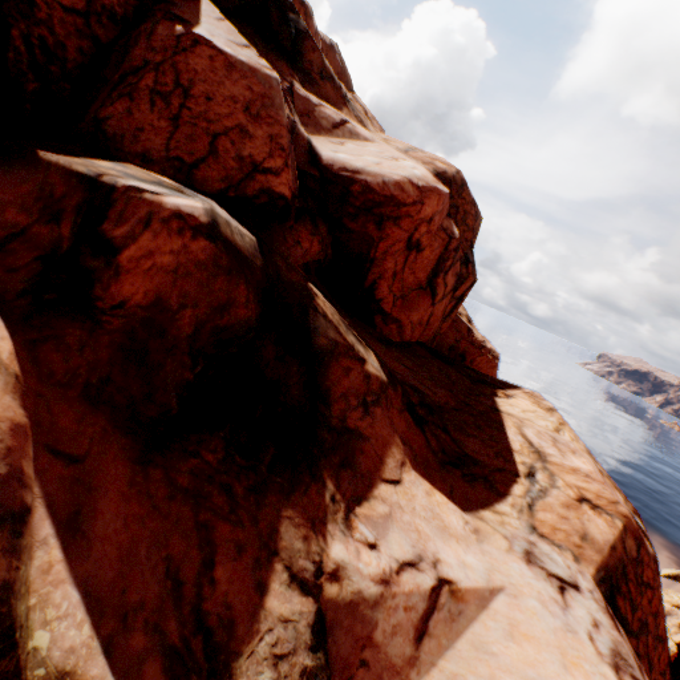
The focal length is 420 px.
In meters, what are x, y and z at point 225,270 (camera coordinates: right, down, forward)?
(-2.06, -1.25, 7.40)

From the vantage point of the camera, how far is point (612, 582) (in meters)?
10.5

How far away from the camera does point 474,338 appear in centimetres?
2696

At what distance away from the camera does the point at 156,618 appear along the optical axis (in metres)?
5.06

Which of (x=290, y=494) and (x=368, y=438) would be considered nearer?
(x=290, y=494)

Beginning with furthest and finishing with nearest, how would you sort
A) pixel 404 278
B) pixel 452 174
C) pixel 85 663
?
pixel 452 174 → pixel 404 278 → pixel 85 663

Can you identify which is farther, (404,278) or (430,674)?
(404,278)

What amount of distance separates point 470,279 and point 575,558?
1276cm

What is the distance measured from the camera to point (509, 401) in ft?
51.6

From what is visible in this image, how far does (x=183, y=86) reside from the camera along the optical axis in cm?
971

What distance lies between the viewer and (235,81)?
33.7ft

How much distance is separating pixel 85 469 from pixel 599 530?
11.7 meters

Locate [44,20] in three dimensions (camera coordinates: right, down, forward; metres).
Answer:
(-6.90, -7.46, 9.30)

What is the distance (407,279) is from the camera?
16.2 m

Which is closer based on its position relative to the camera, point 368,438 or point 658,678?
point 368,438

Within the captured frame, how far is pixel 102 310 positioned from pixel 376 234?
8767 millimetres

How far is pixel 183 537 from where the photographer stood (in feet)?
19.7

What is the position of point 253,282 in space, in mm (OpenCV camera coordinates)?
(-1693, -1124, 8049)

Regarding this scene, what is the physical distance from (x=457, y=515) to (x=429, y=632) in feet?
8.96

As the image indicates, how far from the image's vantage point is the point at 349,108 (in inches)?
786

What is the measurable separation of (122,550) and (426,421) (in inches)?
329

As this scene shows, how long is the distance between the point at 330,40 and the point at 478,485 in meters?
31.7

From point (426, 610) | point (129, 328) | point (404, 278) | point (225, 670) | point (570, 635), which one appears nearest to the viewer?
point (225, 670)
